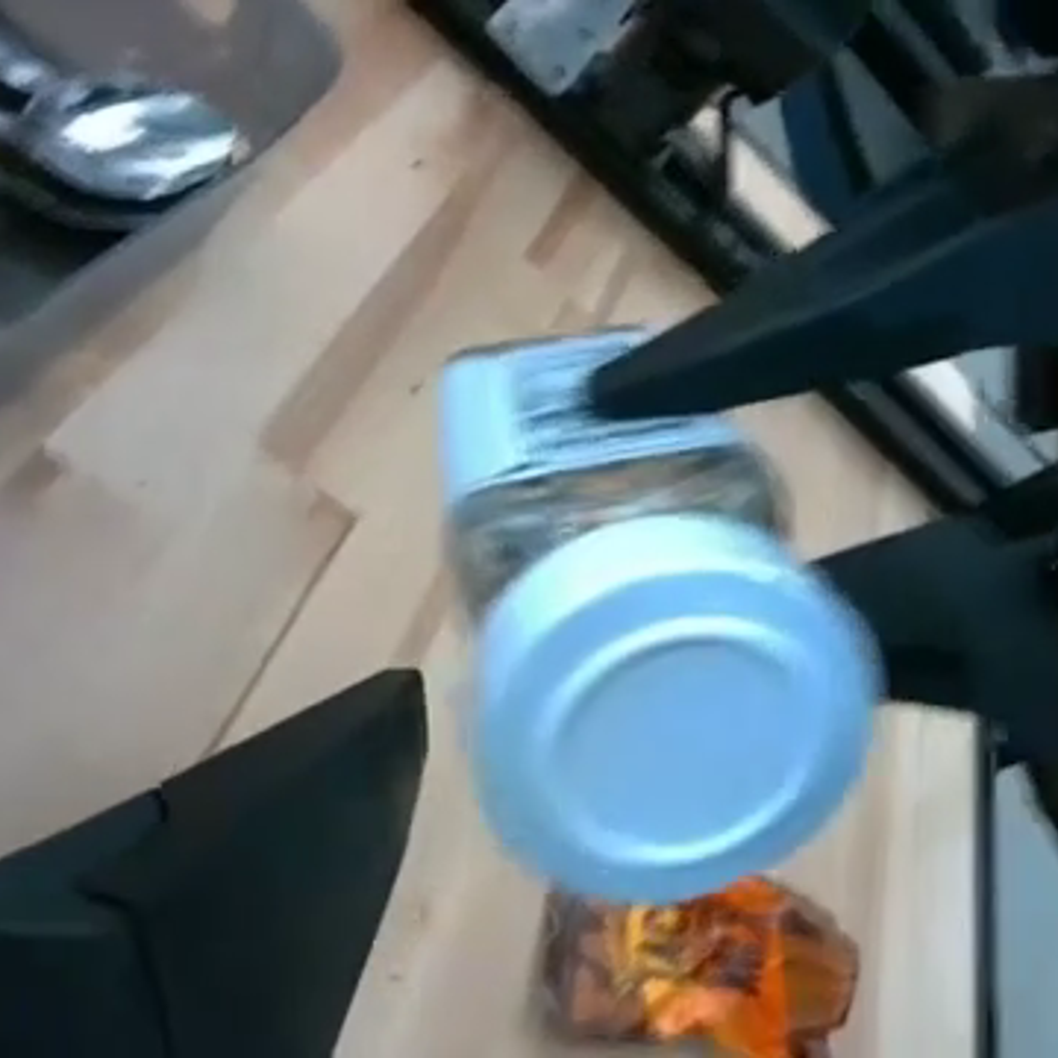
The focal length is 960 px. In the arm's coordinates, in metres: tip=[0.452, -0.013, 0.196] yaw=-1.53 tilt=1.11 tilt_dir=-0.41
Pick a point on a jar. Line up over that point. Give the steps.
Jar: at (677, 680)
Spot straight below the gripper: (751, 703)
Gap right in the picture ~ -0.013 m
Gap up in the picture ~ -0.001 m
Picture right, in the arm's axes = (cos(yaw), sin(yaw)) = (cos(-1.53), sin(-1.53)) = (0.041, -0.999)
Picture up, in the arm's axes = (-sin(yaw), cos(yaw)) = (0.999, 0.041)
Move = gap right * picture right + gap up * picture up = -0.013 * (0.041, -0.999) + (-0.001) * (0.999, 0.041) = (-0.002, 0.013) m
New position = tip + move = (0.452, -0.013) + (-0.002, 0.013) = (0.450, 0.000) m
Distance to move = sqrt((-0.002)**2 + 0.013**2) = 0.013 m
Lined up already (within 0.02 m)? 0.013 < 0.02, so yes
